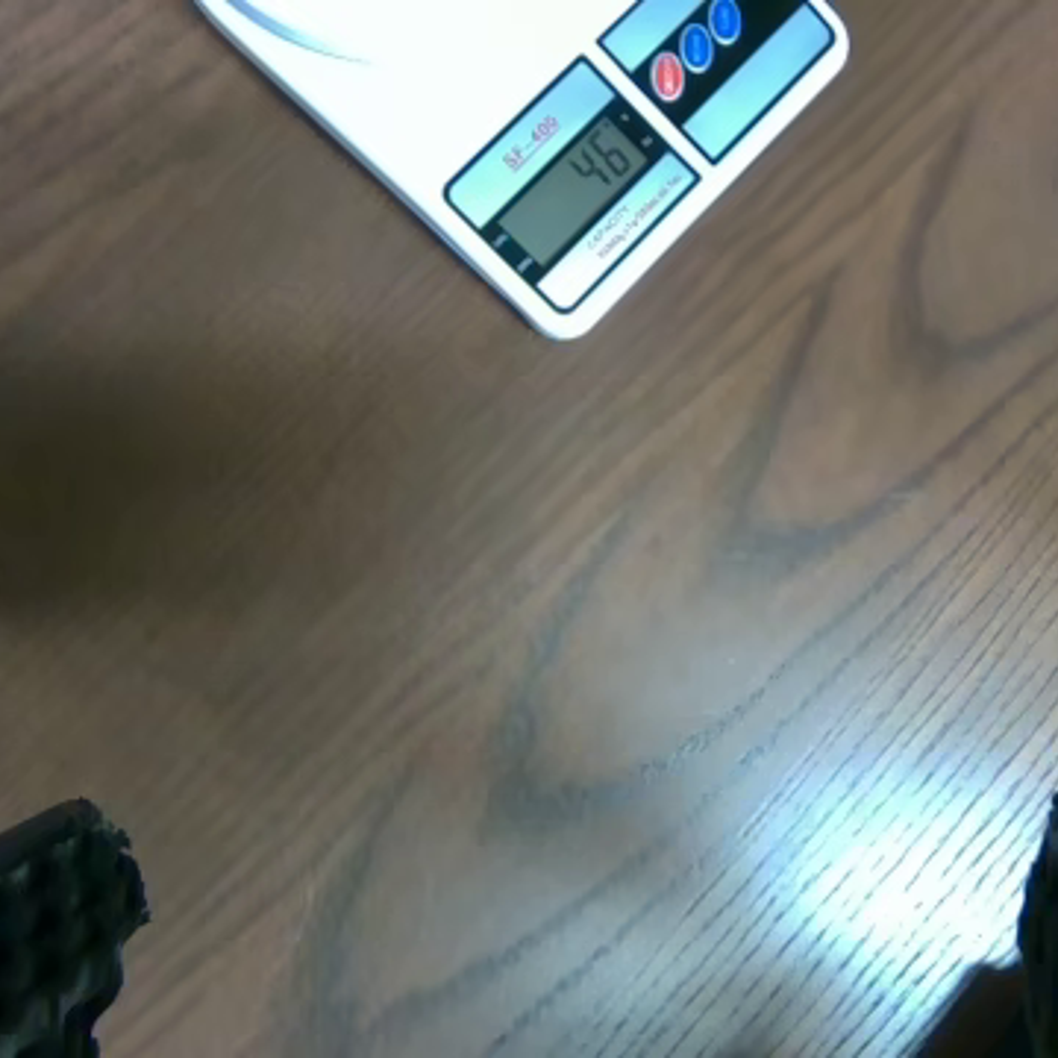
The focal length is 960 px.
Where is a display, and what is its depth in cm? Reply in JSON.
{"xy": [598, 166], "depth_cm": 30.7}
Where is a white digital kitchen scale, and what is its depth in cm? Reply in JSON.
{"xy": [559, 119], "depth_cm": 30.6}
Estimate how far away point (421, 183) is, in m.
0.298
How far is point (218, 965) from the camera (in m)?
0.284
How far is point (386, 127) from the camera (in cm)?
30.0
